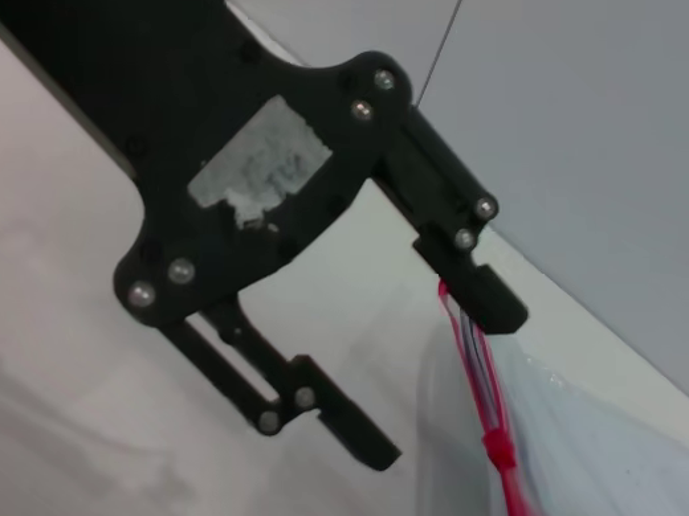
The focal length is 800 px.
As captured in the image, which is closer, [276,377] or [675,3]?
[276,377]

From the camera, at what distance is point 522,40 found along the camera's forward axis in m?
0.522

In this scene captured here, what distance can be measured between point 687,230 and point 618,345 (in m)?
0.087

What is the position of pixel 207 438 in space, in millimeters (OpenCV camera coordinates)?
(-57, 75, 337)

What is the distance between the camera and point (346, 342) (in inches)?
16.49

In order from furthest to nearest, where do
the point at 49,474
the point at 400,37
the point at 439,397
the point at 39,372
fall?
the point at 400,37 → the point at 439,397 → the point at 39,372 → the point at 49,474

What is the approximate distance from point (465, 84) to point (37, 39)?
44.6cm

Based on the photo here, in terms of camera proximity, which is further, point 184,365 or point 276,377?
point 184,365

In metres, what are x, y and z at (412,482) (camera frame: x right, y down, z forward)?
(0.030, 0.098, 0.352)

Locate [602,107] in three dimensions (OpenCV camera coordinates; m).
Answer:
(0.156, -0.091, 0.485)

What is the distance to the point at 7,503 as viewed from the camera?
285 millimetres

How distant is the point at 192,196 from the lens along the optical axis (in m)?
0.168

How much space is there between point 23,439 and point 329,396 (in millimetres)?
172

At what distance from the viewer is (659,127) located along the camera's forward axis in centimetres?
45.7

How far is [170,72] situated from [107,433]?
0.201 metres

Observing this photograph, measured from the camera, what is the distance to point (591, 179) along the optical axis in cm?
50.1

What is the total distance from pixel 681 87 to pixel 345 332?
0.752ft

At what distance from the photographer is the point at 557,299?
52.5 centimetres

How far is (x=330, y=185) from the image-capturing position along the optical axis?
17.1 cm

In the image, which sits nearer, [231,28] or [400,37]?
[231,28]

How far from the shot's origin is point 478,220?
0.192 meters

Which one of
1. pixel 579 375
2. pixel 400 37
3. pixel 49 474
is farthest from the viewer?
pixel 400 37

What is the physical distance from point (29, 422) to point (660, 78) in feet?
1.202
